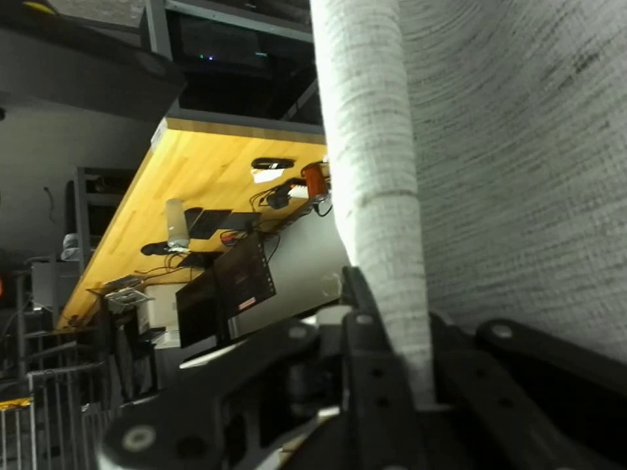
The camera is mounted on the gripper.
Question: How far apart, point to point, are the spot at column 170, row 268 and the wooden desk @ column 207, row 170, in meters? Return JSON.
Answer: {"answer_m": 1.16}

Question: how far is it the spot at column 249, row 241 to the spot at column 132, row 302
[meters] Return JSON.
Answer: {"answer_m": 1.29}

Question: Depth of the spot at column 230, row 317 from the viewer, in meters? Return JSON.
Answer: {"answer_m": 2.35}

